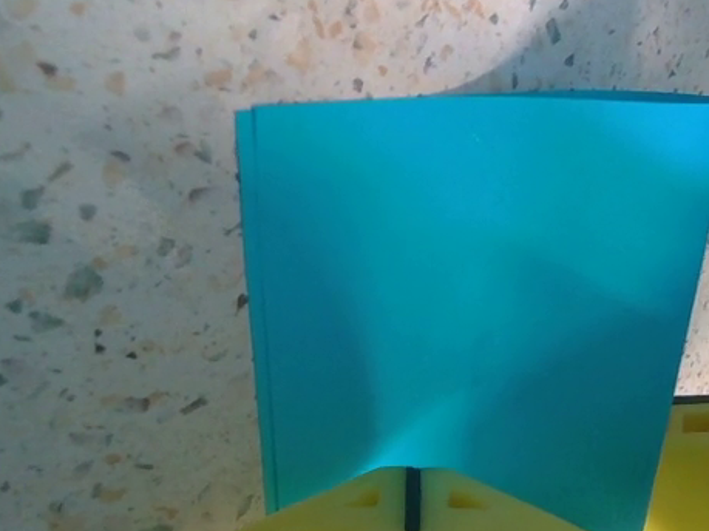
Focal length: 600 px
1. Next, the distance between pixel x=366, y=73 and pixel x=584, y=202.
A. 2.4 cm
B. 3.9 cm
B
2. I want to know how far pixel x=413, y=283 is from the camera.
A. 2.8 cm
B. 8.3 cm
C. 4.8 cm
B
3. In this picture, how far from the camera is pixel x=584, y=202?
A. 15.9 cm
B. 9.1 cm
B
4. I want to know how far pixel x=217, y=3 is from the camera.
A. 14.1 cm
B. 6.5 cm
B
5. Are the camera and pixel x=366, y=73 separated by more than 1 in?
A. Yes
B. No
A
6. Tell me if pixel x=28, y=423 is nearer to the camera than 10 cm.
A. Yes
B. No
A
